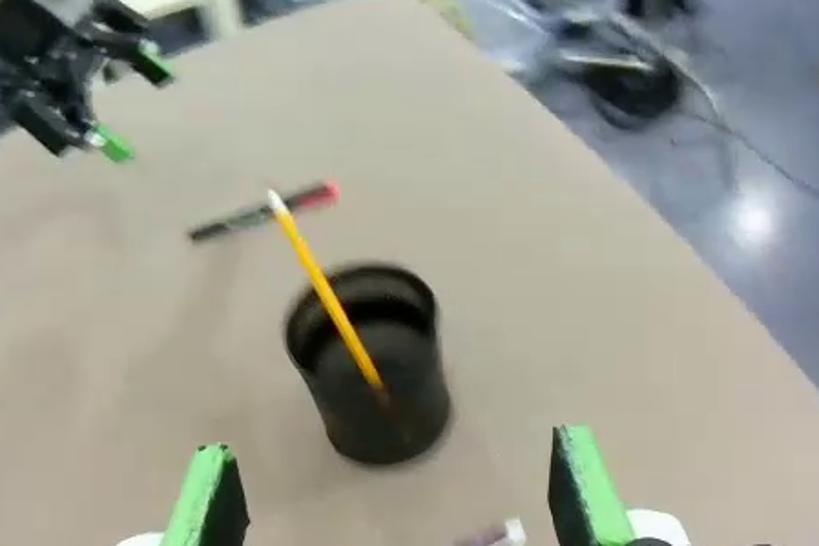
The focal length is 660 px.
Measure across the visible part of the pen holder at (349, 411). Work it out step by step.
Real span ≈ 12.0 cm
Edges: (353, 266), (381, 466)
Span in pixels = √((381 − 353)² + (466 − 266)²) = 202 px
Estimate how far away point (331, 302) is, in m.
0.328
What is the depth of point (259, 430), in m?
0.420
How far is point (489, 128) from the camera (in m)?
0.577
